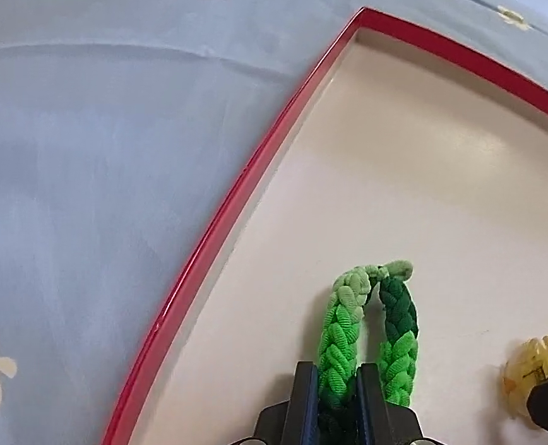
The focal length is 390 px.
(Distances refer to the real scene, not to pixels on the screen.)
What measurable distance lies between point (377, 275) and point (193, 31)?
20.1 centimetres

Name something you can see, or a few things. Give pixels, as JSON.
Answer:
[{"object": "green braided band", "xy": [398, 328]}]

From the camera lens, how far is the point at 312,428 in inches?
3.40

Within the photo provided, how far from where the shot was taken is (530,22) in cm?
34.0

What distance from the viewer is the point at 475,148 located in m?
0.206

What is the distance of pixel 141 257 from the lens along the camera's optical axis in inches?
5.76

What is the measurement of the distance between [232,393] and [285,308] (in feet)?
0.121

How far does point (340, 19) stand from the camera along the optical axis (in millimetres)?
264

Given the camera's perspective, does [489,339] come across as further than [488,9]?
No

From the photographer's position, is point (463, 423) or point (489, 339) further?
point (489, 339)

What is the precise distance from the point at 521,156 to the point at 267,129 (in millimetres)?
159

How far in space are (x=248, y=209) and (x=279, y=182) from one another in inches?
0.89

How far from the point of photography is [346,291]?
0.131 m

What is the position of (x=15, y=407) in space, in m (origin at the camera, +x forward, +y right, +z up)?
(0.104, -0.095, -0.059)

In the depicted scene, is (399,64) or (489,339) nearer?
(489,339)

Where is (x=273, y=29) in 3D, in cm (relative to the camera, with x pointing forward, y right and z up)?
(24.5, -0.5, 13.2)

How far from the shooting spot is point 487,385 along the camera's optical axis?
128mm

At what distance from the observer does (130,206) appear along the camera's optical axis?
15.9cm
